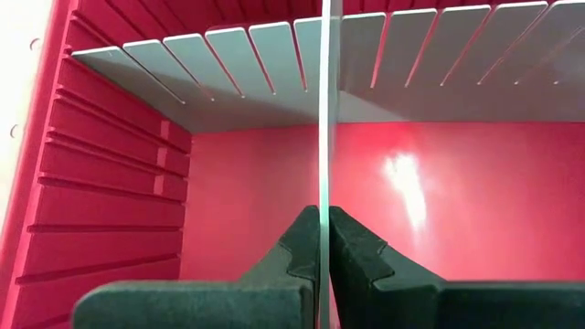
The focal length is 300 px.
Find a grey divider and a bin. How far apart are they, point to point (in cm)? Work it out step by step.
Grey divider: at (106, 59), depth ≈ 22.2 cm
Bin: at (149, 200), depth ≈ 30.3 cm
Gap across the image ≈ 11.6 cm
Depth gap = 30.3 − 22.2 = 8.1 cm
Distance = √(gap across the image² + depth gap²) = √(11.6² + 8.1²) = 14.1 cm
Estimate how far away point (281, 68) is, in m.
0.229
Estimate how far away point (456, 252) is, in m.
0.307
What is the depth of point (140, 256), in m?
0.286
